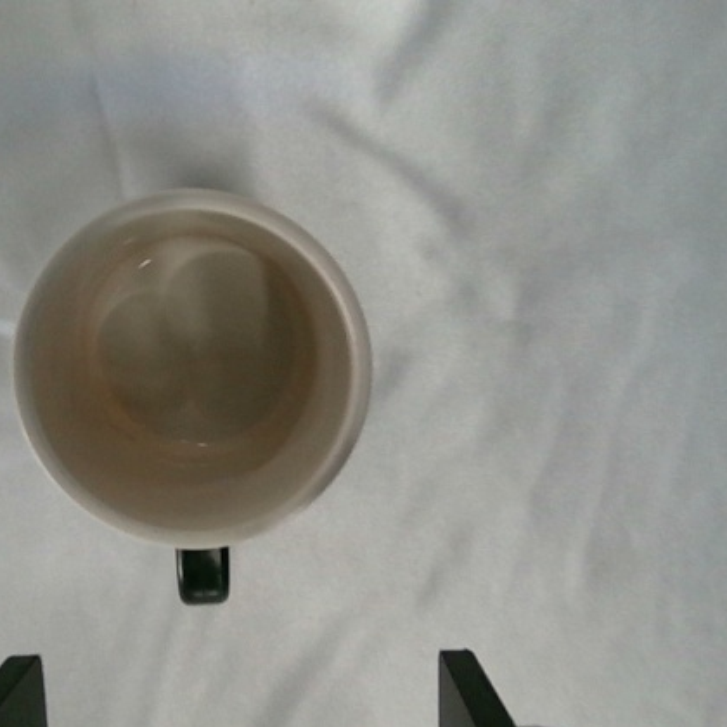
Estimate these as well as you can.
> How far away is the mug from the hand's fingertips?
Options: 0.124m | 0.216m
0.124m
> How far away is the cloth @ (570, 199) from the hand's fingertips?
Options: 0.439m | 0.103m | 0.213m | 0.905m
0.213m
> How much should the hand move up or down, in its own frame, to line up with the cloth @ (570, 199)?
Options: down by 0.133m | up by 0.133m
up by 0.133m
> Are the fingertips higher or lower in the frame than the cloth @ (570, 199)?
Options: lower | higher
lower
